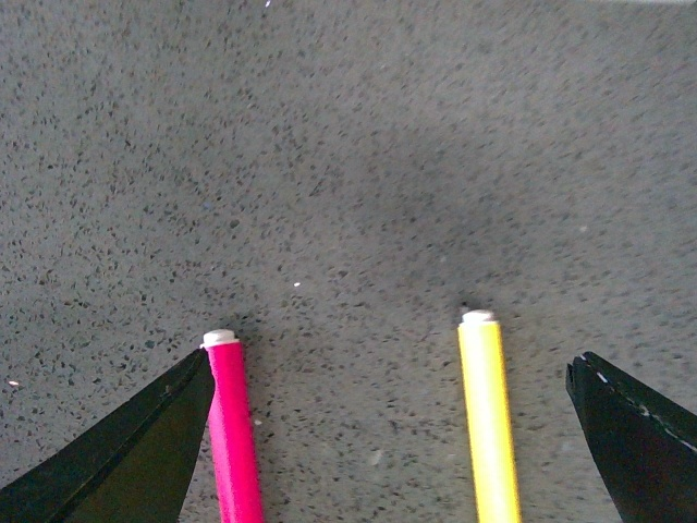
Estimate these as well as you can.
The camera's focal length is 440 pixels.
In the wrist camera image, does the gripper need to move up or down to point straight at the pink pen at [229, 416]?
down
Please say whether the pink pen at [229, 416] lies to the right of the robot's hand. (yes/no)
No
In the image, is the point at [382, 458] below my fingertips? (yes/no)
Yes
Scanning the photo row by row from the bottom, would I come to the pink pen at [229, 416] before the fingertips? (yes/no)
Yes
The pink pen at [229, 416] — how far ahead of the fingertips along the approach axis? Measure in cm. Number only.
3.0
